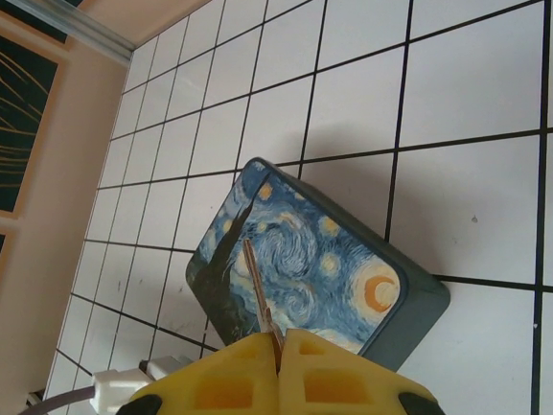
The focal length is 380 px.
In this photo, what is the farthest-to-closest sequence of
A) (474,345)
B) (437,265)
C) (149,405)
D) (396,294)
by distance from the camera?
(437,265) > (474,345) > (396,294) > (149,405)

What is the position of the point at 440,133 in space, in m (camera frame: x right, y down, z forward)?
(0.125, -0.056, 0.291)

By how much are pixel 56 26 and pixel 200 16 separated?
33.3 cm

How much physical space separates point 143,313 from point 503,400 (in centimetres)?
42.2

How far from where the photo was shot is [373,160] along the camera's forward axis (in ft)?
1.066

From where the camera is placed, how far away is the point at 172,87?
619 millimetres

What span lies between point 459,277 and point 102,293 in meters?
0.537

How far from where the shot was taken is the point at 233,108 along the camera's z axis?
1.590 feet

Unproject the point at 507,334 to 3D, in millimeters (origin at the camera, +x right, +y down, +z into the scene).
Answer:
(140, 77, 229)

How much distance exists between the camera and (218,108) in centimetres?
50.9

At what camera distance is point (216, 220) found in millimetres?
324

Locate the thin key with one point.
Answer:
(257,287)

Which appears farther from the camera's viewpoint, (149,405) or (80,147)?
(80,147)

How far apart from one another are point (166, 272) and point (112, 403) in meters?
0.271

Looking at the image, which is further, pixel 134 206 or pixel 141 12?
pixel 141 12

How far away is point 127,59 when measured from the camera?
83.2cm

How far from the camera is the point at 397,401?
6.0 centimetres

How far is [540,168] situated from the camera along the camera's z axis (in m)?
0.241
